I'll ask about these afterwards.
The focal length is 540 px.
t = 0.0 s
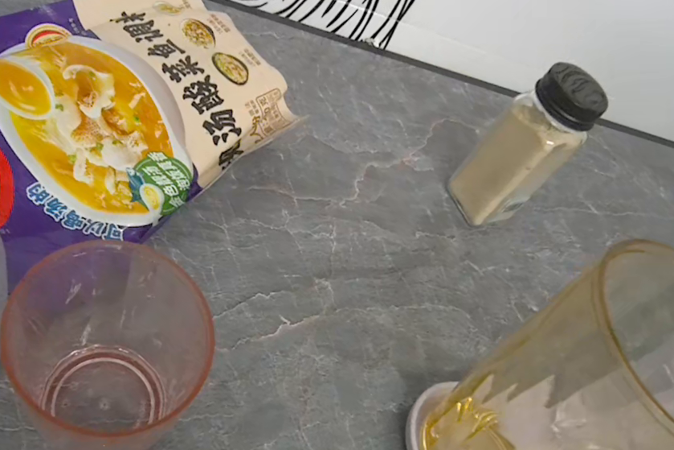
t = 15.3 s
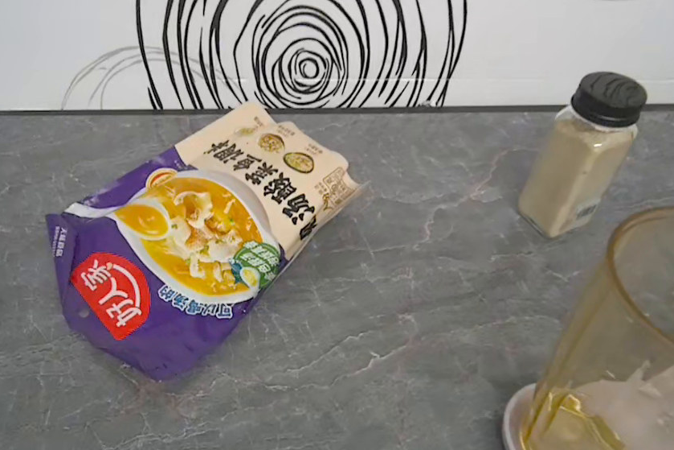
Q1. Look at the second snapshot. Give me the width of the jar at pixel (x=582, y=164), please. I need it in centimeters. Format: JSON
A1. {"estimate_cm": 5.4}

